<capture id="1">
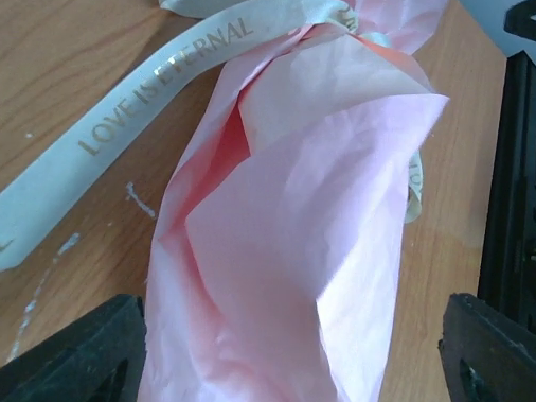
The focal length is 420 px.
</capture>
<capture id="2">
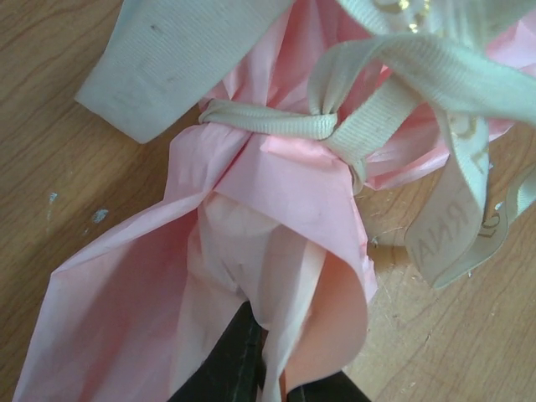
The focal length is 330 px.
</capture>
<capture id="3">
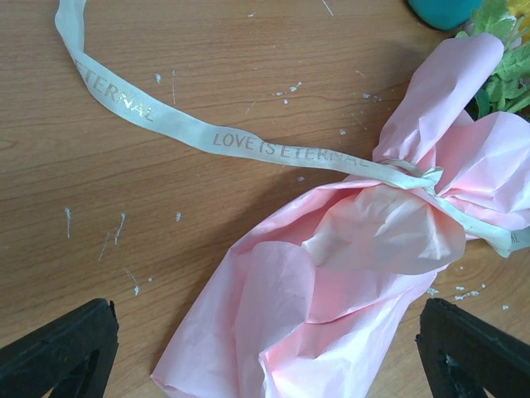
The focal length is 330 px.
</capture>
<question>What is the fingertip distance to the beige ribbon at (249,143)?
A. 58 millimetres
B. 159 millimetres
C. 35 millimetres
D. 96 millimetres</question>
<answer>B</answer>
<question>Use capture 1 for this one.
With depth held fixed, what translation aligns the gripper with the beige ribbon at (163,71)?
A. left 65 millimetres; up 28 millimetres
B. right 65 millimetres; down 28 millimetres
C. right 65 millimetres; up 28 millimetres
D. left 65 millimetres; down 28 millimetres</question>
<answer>A</answer>
